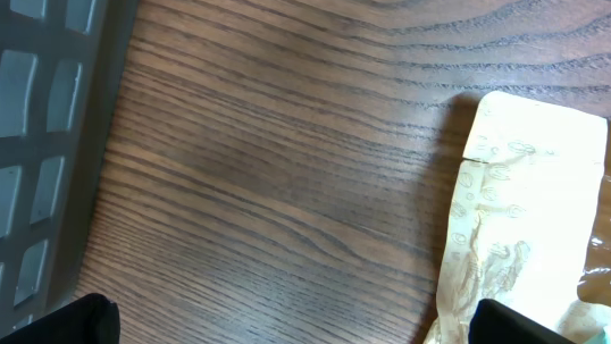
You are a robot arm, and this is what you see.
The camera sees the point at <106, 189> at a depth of nineteen centimetres.
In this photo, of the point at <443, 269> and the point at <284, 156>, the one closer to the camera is the point at <443, 269>.
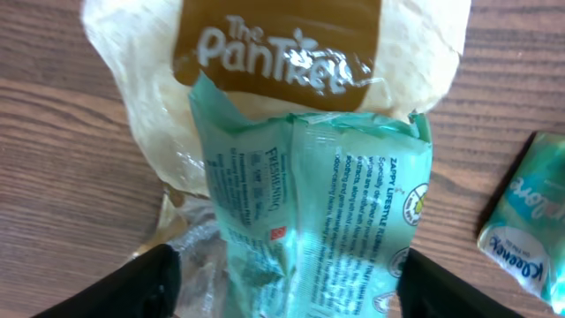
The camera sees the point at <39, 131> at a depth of sixteen centimetres.
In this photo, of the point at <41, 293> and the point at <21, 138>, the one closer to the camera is the point at <21, 138>.
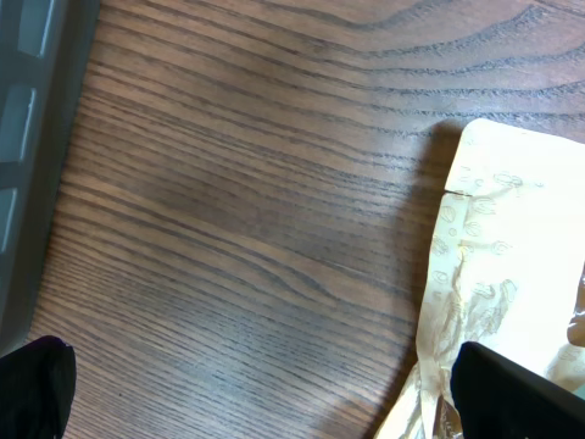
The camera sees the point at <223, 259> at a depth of eighteen centimetres.
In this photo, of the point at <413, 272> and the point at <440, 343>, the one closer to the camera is the point at <440, 343>.
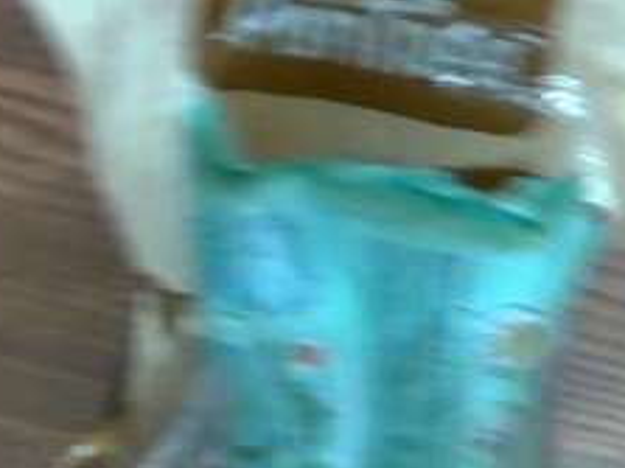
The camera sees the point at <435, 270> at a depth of sixteen centimetres.
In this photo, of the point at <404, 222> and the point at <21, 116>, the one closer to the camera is the point at <404, 222>.
